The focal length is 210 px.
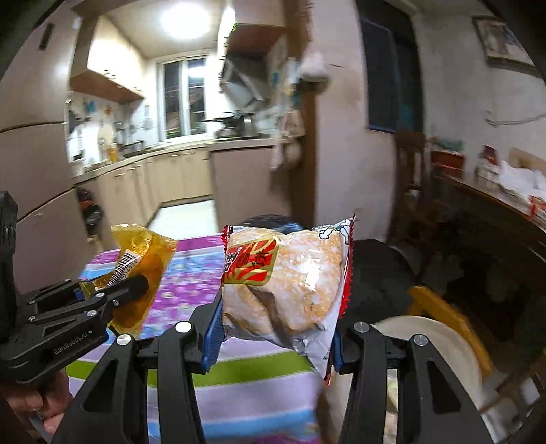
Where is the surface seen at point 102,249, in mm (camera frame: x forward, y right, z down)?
(1146, -1232, 117)

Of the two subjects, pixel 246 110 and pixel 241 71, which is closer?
pixel 241 71

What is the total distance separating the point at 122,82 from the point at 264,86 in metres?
1.585

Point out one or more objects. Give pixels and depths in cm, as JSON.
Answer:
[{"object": "yellow stool", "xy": [440, 311], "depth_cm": 29.8}, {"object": "yellow wrapper", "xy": [140, 263], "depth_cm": 14.4}]

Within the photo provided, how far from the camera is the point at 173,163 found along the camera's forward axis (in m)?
2.442

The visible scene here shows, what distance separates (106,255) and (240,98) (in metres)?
2.191

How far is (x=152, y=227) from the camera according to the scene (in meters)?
2.041

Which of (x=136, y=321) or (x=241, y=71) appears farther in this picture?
(x=241, y=71)

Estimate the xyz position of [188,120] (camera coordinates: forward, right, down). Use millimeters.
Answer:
(2696, -1277, -1721)

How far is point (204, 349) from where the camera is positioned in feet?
0.218

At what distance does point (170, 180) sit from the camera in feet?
8.310

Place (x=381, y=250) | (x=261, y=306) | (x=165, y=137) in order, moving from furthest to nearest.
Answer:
(x=165, y=137), (x=381, y=250), (x=261, y=306)

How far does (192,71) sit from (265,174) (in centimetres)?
260.1

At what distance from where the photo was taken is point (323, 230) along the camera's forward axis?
0.302 feet

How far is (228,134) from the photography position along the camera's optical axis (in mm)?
1628

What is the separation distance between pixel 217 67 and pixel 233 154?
94.03 inches

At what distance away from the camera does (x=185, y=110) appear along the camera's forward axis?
260.1cm

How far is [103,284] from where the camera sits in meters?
0.136
